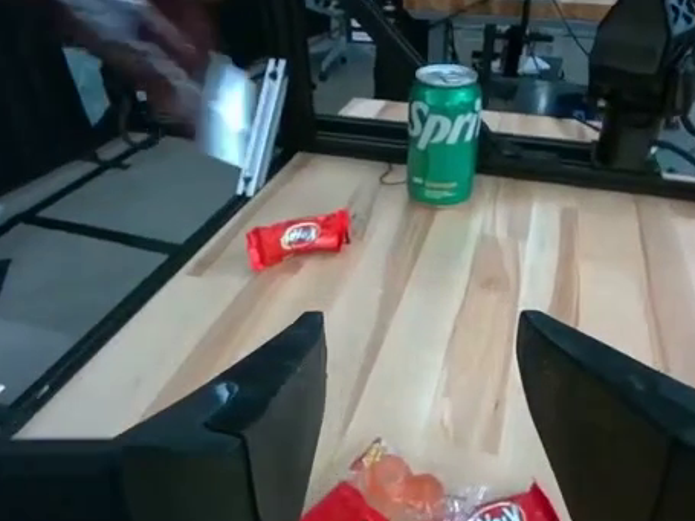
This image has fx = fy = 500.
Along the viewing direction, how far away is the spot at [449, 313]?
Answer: Approx. 36.5 centimetres.
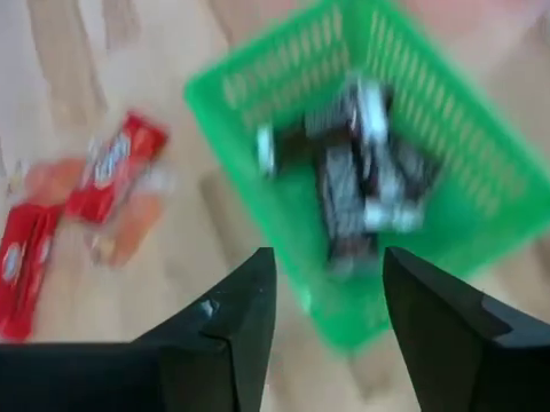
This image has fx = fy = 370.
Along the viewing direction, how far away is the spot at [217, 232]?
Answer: Approx. 23.1 centimetres.
